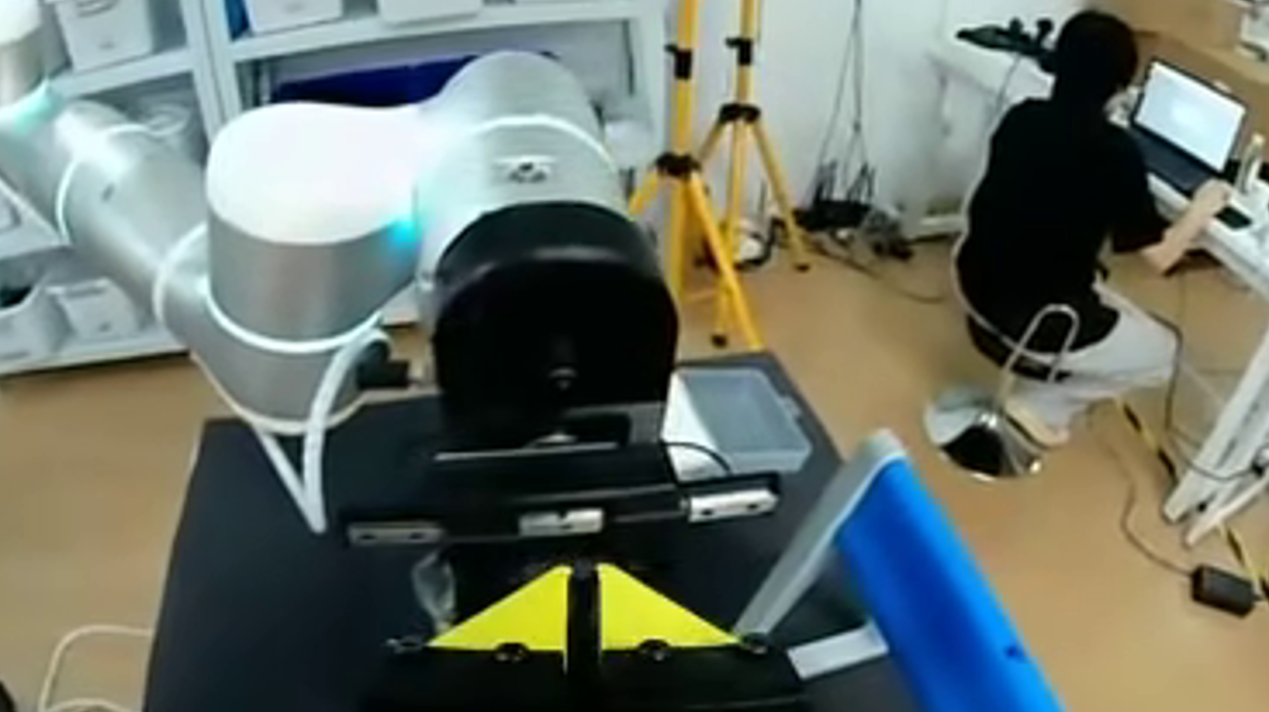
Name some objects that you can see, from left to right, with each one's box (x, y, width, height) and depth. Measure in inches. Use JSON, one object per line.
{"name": "white storage bin", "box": [48, 280, 94, 66], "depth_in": 73.6}
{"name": "laptop", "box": [1131, 62, 117, 135], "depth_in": 57.9}

